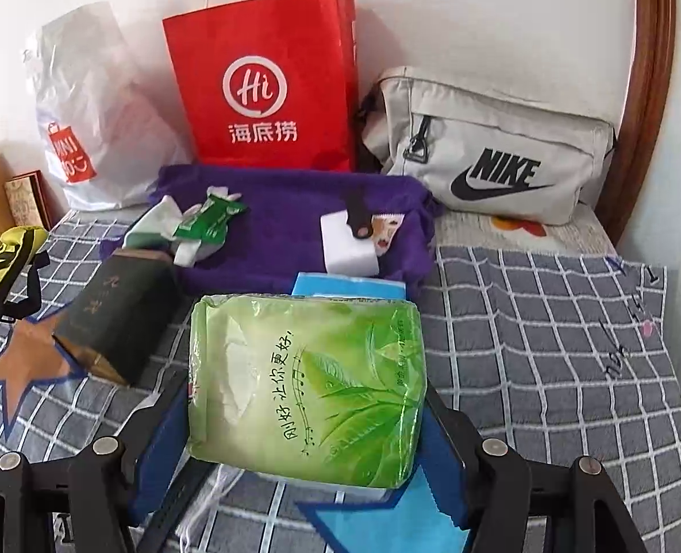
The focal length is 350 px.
Prompt: What's the depth to the point at (x=177, y=25) in cm? Reply in plain English.
Response: The distance from the camera to the point at (x=177, y=25) is 32.8 cm.

Prompt: Given the point at (x=465, y=363) and the point at (x=484, y=126), return the one closer to the camera. Reply in plain English.
Response: Looking at the point at (x=465, y=363) and the point at (x=484, y=126), what sits nearer the lens is the point at (x=465, y=363).

Prompt: Estimate depth: the point at (x=24, y=112). Answer in cm. Reply in plain English.
Response: Seen from the camera, the point at (x=24, y=112) lies at a depth of 50.6 cm.

Prompt: the point at (x=319, y=248) vs the point at (x=27, y=101), which is further away
Reply in plain English.
Response: Between the point at (x=319, y=248) and the point at (x=27, y=101), the object deeper in the scene is the point at (x=27, y=101).

Prompt: Can you tell how far the point at (x=577, y=115) is from the camera in cm? Reply in plain English.
Response: The camera's distance to the point at (x=577, y=115) comes out to 35.2 cm.

Prompt: Please compute the straight-line distance between the point at (x=484, y=126) and the point at (x=577, y=115). Answer in cm. Reply in plain English.
Response: Straight-line distance, the point at (x=484, y=126) to the point at (x=577, y=115): 14.3 cm.

